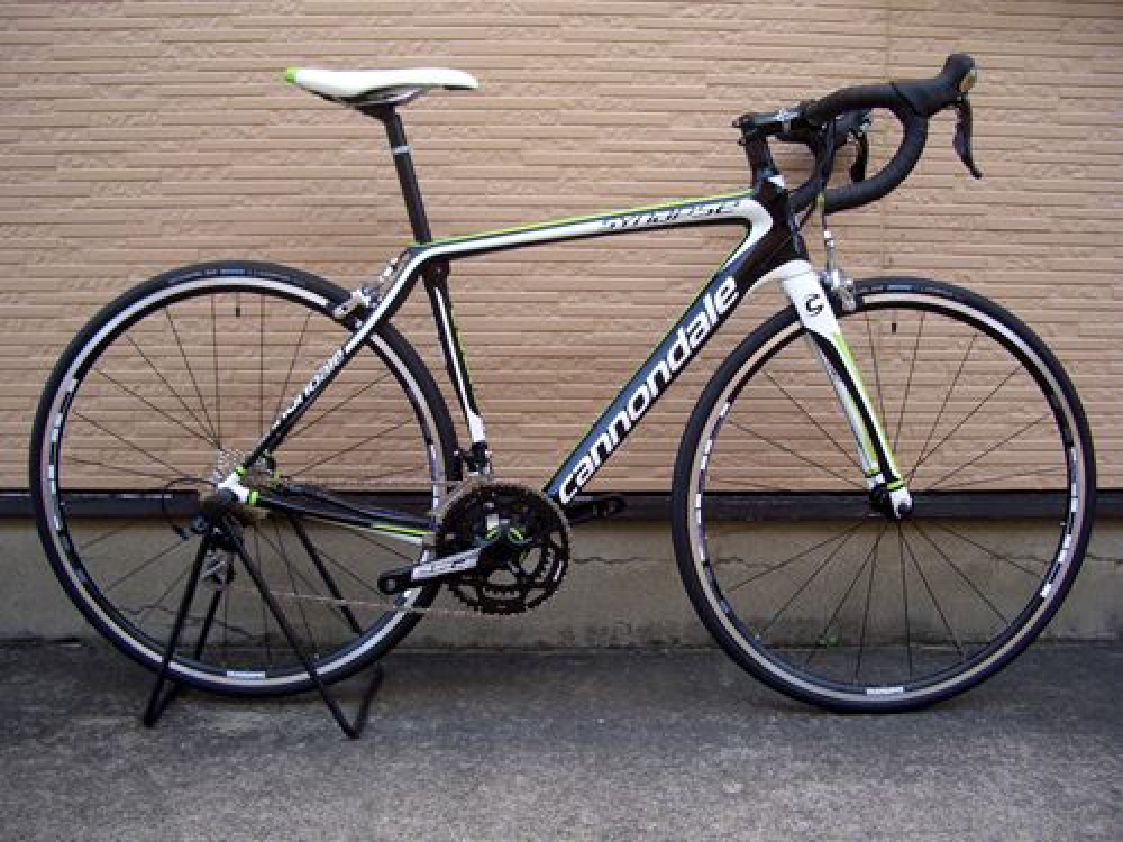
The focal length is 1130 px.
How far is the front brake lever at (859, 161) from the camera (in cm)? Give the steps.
Edge pixels: (865, 132), (855, 182)
Physical size ~ 8.4 cm
Size in pixels = sqrt((865 - 855)**2 + (182 - 132)**2) = 51 px
Depth = focal length * physical size / size in pixels = 1130 * 8.4 / 51 = 186.1 cm
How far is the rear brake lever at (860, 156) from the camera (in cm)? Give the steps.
Edge pixels: (865, 132), (855, 182)
Physical size ~ 8.4 cm
Size in pixels = sqrt((865 - 855)**2 + (182 - 132)**2) = 51 px
Depth = focal length * physical size / size in pixels = 1130 * 8.4 / 51 = 186.1 cm
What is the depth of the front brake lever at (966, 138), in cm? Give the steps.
Edge pixels: (962, 96), (976, 179)
Physical size ~ 10.9 cm
Size in pixels = sqrt((976 - 962)**2 + (179 - 96)**2) = 84 px
Depth = focal length * physical size / size in pixels = 1130 * 10.9 / 84 = 146.6 cm
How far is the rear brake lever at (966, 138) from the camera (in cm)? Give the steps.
Edge pixels: (962, 96), (976, 179)
Physical size ~ 10.9 cm
Size in pixels = sqrt((976 - 962)**2 + (179 - 96)**2) = 84 px
Depth = focal length * physical size / size in pixels = 1130 * 10.9 / 84 = 146.6 cm
